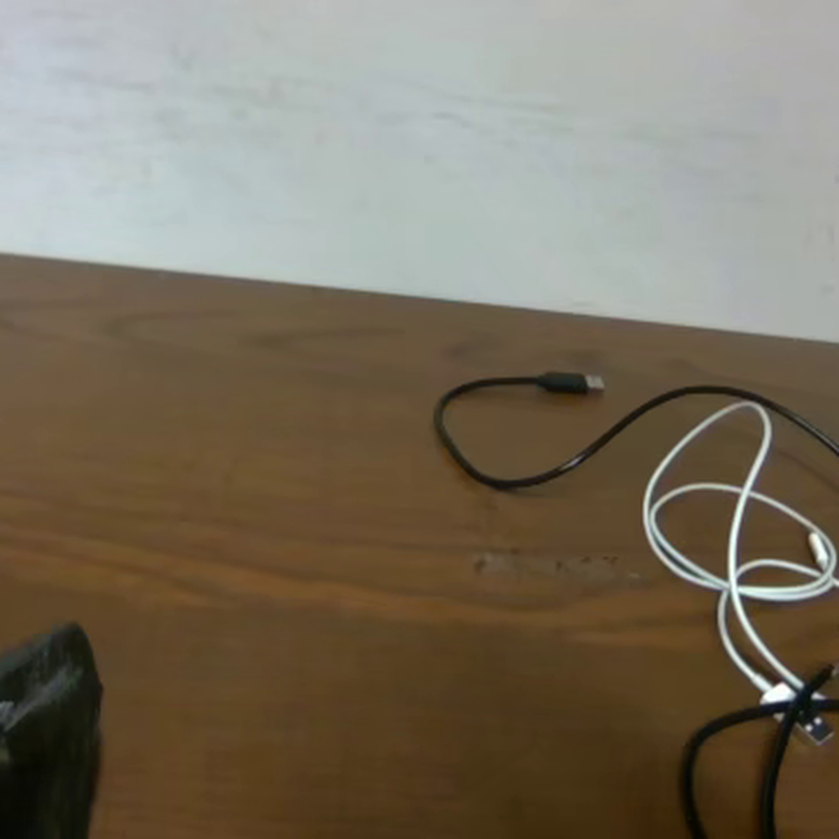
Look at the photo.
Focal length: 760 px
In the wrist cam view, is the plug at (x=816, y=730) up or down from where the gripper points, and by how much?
16 cm down.
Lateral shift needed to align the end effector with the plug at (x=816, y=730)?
14 cm right.
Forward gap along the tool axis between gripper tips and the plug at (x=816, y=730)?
About 15 cm.
